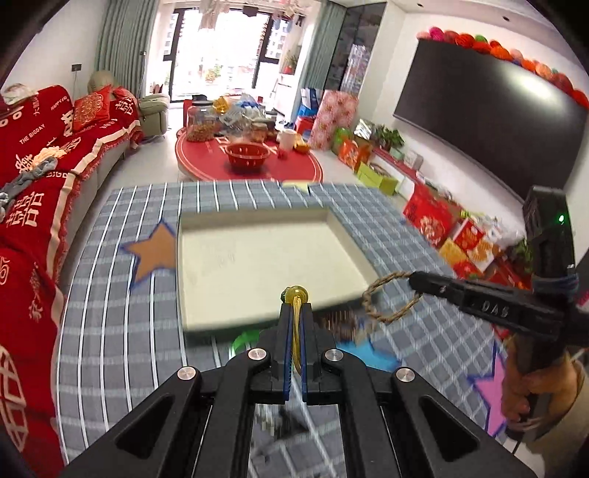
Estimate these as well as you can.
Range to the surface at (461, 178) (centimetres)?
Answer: Around 158.3 cm.
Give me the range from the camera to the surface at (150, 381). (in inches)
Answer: About 8.5 in from the camera.
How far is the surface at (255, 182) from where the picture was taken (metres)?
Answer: Close to 0.609 m.
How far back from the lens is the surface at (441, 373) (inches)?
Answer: Roughly 12.1 in.
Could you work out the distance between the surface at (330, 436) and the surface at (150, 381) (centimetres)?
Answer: They're about 24.5 cm apart.
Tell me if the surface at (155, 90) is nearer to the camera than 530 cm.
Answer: Yep.
